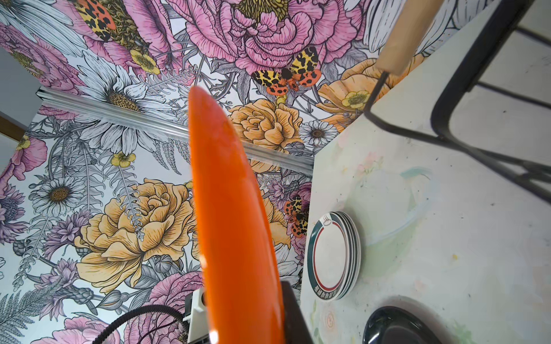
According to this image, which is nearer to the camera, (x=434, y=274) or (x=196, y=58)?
(x=434, y=274)

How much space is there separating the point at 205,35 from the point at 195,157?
0.421m

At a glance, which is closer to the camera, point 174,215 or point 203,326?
point 203,326

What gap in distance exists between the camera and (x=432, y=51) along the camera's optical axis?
0.331 meters

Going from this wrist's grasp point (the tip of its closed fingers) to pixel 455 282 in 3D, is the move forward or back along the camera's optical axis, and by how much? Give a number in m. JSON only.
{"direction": "forward", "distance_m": 0.135}

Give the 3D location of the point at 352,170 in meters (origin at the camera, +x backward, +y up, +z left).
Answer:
(-0.480, 0.028, -0.206)

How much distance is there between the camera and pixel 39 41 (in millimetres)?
467

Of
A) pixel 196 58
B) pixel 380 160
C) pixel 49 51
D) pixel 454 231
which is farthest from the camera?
pixel 49 51

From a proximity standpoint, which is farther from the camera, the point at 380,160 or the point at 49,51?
the point at 49,51

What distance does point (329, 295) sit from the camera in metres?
0.403

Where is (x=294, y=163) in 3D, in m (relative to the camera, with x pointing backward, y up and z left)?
(-0.778, 0.070, -0.096)

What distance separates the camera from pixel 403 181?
330mm

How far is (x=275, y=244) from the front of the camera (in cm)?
70.0

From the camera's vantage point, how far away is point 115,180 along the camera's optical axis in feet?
2.053

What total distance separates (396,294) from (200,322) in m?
0.300

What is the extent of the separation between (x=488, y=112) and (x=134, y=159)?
0.839m

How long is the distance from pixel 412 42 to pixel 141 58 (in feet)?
1.831

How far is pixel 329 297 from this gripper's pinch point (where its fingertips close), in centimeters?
37.1

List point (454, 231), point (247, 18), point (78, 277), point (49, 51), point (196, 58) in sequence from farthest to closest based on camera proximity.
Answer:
point (78, 277), point (49, 51), point (196, 58), point (247, 18), point (454, 231)

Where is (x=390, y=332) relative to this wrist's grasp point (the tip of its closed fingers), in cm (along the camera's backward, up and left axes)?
(1.4, -0.9, -5.2)

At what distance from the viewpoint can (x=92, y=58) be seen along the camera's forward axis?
1.587 feet

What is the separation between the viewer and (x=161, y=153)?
2.238 feet

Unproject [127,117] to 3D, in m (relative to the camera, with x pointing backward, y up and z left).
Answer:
(-0.666, 0.210, 0.491)

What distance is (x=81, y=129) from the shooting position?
0.640 metres

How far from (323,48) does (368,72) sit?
10.5cm

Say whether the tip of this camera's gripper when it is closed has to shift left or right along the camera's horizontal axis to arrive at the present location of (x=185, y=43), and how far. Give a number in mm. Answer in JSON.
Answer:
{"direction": "left", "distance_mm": 175}

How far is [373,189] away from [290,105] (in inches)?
11.22
